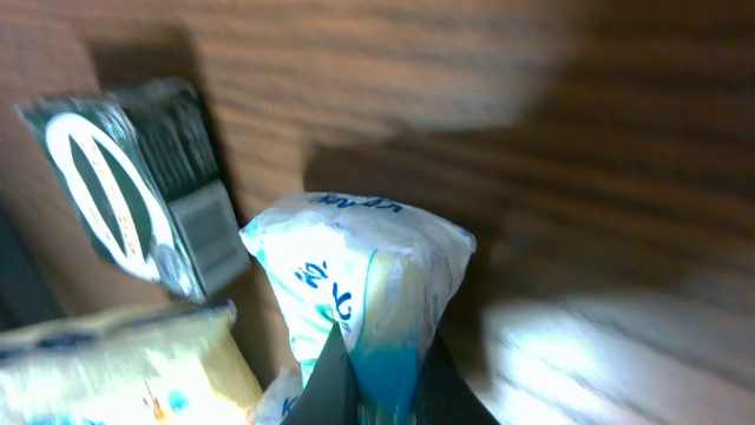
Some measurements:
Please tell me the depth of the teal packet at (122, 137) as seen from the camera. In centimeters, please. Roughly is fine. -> Depth: 10 centimeters.
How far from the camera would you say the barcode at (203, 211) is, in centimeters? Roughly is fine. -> Looks like 12 centimeters.
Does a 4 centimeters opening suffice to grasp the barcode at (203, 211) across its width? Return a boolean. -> True
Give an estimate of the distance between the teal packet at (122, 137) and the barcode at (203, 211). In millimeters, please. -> Just about 29 millimeters.
